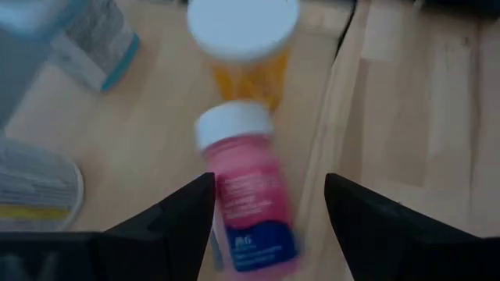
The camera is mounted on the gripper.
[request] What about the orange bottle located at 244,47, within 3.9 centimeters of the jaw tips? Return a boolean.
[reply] False
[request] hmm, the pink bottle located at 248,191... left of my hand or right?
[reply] Left.
